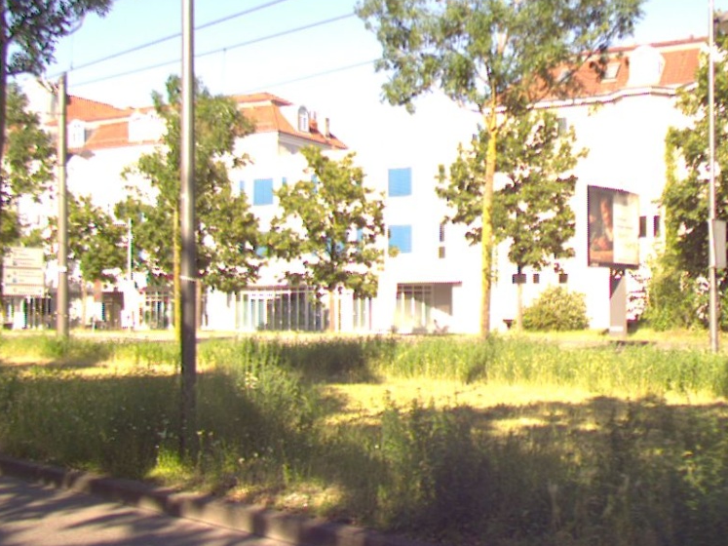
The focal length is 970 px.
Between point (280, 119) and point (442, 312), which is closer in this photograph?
point (442, 312)

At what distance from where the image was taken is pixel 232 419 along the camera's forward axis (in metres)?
7.93

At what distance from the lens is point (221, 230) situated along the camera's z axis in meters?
50.0

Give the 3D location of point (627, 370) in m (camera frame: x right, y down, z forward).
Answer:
(4.07, 1.46, 14.62)

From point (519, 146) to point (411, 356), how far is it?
70.2 ft

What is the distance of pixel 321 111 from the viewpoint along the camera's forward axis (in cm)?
7539

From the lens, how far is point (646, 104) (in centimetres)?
5068

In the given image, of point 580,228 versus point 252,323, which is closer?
point 580,228

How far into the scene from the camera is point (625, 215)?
34.9 metres

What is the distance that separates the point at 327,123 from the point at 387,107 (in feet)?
183

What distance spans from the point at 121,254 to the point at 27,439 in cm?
6065

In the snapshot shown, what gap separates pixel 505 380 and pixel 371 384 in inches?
114

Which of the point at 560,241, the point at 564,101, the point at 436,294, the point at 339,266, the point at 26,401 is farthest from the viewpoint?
the point at 436,294

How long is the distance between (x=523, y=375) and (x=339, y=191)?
28560mm

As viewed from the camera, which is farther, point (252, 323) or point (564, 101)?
point (252, 323)

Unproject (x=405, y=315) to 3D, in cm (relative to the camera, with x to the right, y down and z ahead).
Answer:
(263, 250, 5852)

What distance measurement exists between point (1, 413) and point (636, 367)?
8.71 meters

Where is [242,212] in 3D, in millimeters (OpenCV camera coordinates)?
(-6206, -3065, 51636)

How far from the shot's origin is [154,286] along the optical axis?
231 feet

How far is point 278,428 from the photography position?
7.99m

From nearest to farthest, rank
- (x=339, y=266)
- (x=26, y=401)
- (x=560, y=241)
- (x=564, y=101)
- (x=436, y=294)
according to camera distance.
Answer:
(x=26, y=401) → (x=564, y=101) → (x=560, y=241) → (x=339, y=266) → (x=436, y=294)

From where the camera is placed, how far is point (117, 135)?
79293 millimetres

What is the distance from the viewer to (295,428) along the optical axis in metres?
8.32
